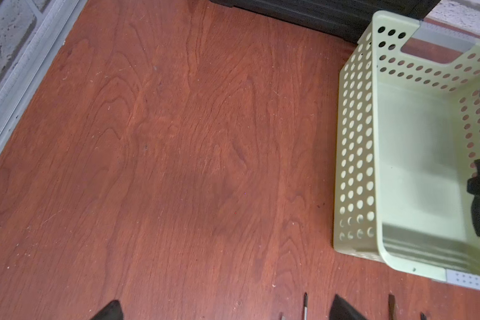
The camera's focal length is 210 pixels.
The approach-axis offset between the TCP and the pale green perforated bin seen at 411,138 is 0.256 meters.
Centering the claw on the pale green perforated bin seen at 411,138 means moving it 0.280 meters to the right and 0.000 meters up.
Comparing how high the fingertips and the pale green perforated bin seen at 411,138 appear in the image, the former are lower.
